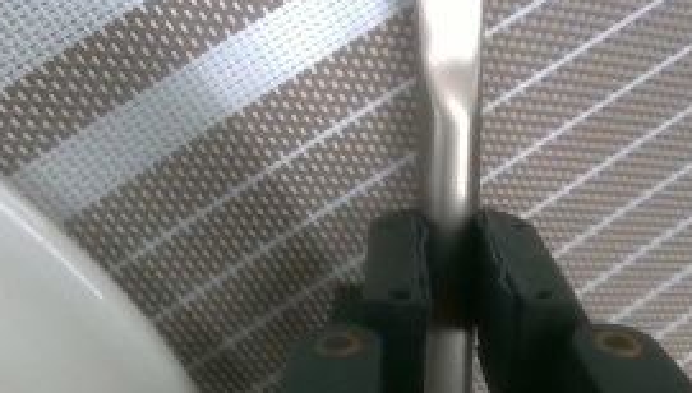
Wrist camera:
The camera depth at the striped placemat at (x=688, y=139) is 126 mm.
Of the two, pixel (x=555, y=136) and the knife at (x=450, y=100), the one nearest the camera is the knife at (x=450, y=100).
Pixel (x=647, y=21) has a depth from the camera of 116 mm.
The range from the camera to pixel (x=151, y=266) is 112 mm.
